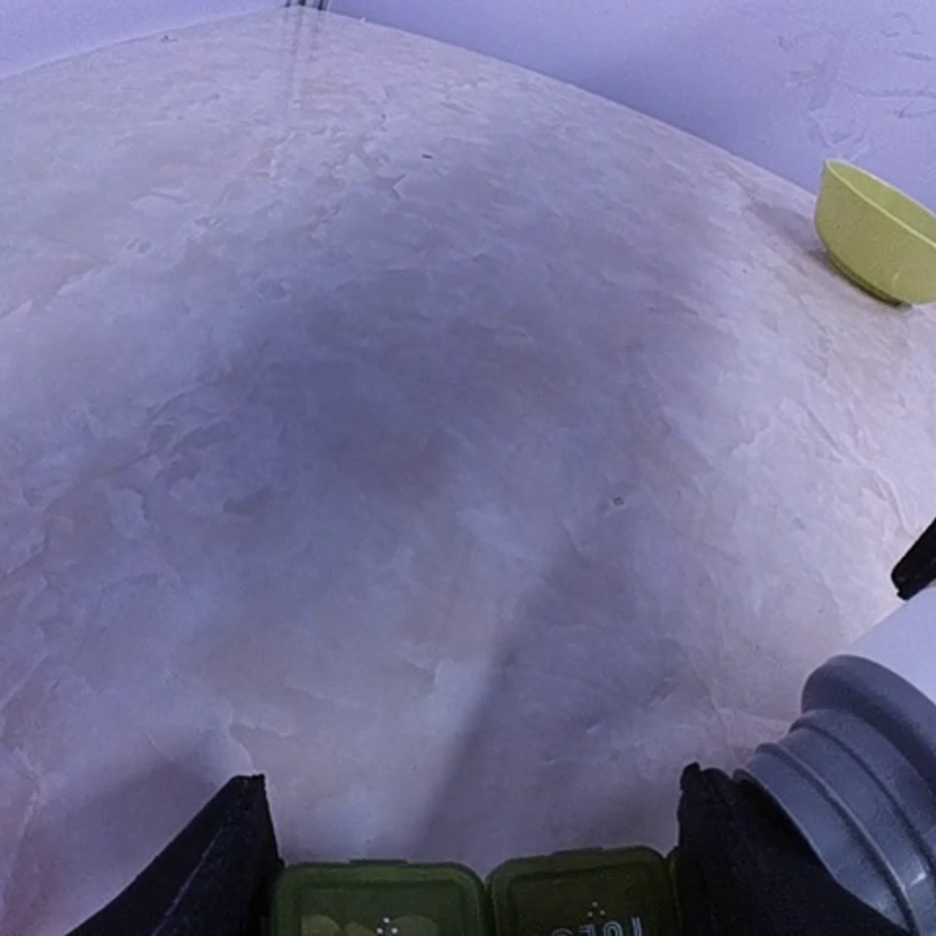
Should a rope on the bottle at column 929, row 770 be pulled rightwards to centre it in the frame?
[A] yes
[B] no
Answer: [B] no
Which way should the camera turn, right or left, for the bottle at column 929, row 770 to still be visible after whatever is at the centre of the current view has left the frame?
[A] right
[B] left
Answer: [A] right
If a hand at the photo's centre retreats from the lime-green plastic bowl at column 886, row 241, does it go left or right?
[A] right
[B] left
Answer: [B] left
